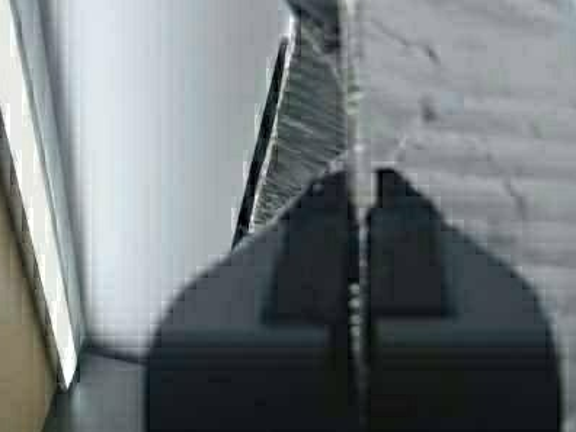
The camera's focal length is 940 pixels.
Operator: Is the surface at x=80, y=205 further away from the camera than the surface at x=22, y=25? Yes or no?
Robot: yes
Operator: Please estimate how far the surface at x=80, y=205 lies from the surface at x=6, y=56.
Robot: approx. 13.9 inches
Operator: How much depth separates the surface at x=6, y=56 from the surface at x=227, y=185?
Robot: approx. 8.4 inches
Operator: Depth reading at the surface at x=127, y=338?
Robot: approx. 60.3 inches
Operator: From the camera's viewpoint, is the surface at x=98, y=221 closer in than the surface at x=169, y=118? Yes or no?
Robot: no
